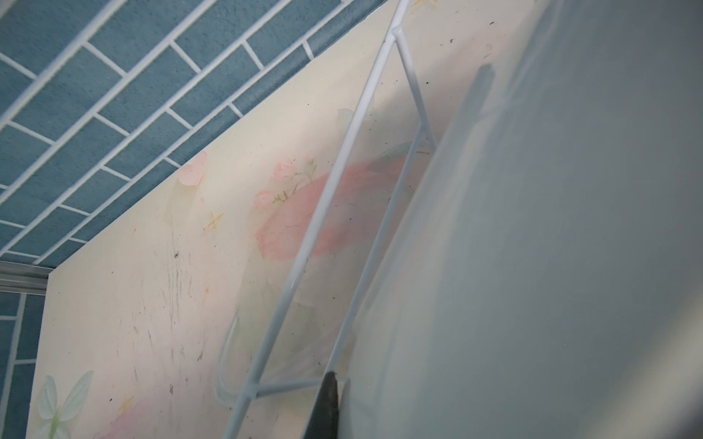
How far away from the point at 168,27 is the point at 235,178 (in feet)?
0.500

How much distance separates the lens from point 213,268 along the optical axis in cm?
26.8

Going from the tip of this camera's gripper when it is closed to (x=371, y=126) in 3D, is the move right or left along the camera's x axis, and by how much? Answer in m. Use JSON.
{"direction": "right", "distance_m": 0.030}

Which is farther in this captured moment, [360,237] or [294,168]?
[294,168]

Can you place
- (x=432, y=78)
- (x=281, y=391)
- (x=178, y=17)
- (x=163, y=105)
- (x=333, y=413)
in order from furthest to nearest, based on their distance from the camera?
(x=163, y=105) → (x=178, y=17) → (x=432, y=78) → (x=281, y=391) → (x=333, y=413)

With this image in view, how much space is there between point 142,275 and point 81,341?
0.120 m

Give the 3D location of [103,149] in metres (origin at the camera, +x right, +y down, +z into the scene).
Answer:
(-0.309, -0.111, 0.320)

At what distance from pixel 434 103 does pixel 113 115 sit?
0.365 m

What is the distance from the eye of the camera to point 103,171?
0.342 m

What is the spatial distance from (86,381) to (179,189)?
24.1 centimetres

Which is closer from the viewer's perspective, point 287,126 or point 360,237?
point 360,237

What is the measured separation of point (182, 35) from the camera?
26.5 centimetres

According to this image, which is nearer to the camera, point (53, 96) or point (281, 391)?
point (281, 391)

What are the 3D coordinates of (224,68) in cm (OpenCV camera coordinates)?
(-14.5, -19.8, 30.5)

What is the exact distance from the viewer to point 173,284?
0.935ft

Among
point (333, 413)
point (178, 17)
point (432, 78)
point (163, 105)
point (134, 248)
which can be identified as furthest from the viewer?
point (134, 248)

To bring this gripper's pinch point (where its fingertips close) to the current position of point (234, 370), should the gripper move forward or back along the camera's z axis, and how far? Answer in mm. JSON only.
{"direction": "forward", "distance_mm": 128}

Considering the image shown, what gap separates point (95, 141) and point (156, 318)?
224 millimetres

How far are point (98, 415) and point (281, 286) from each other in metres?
0.258

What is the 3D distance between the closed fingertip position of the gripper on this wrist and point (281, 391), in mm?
132

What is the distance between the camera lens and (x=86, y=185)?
0.347m

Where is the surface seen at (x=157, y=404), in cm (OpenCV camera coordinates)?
(-18.3, 15.2, 24.4)

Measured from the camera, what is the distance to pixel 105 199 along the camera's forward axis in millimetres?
375

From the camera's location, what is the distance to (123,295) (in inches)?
12.36

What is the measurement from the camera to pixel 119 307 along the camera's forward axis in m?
0.310

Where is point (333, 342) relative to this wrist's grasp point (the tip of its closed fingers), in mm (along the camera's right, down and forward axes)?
(-6, 25, 100)

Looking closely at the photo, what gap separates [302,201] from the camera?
0.816 ft
